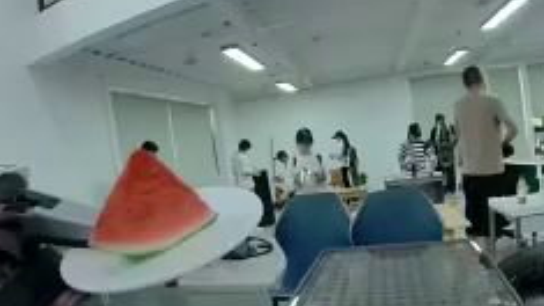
### Do you know how wide the watermelon at (151, 212) is (cm)? Tell me briefly.
6.7 cm wide.

### Depth of the watermelon at (151, 212) from the viewer (cm)? Answer in a sentence.
Its depth is about 23.1 cm.

